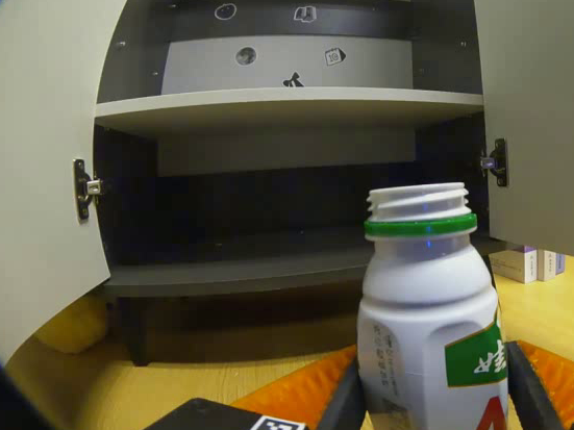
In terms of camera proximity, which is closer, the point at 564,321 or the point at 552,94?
the point at 552,94

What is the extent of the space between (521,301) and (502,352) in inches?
15.05

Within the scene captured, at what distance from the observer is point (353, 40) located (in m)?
0.549

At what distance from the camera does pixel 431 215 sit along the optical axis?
0.303 feet

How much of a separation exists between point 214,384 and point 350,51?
0.632m

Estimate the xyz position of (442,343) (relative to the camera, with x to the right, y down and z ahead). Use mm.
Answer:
(43, 46, 88)

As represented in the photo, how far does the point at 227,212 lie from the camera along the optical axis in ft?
1.845

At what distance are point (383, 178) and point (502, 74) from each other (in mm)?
307

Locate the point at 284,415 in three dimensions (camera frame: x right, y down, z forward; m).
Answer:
(-0.009, 0.073, 0.093)

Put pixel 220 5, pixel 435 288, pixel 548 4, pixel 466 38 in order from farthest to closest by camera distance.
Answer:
pixel 220 5, pixel 466 38, pixel 548 4, pixel 435 288

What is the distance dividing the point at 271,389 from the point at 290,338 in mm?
336

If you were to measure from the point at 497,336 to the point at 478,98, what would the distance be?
325 mm

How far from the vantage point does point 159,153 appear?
54.5 centimetres

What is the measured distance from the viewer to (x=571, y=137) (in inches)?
7.56

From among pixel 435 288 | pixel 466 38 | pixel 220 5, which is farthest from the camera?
pixel 220 5

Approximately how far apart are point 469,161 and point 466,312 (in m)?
0.344

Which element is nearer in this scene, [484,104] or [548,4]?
[548,4]

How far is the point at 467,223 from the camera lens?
90 mm

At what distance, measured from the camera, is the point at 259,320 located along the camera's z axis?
0.498 meters

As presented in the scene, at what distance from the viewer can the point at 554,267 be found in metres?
0.395

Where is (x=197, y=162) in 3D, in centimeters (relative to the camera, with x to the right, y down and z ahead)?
(-15.7, -9.2, 54.8)

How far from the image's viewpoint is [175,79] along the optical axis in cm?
55.5

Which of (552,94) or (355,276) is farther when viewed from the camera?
(355,276)
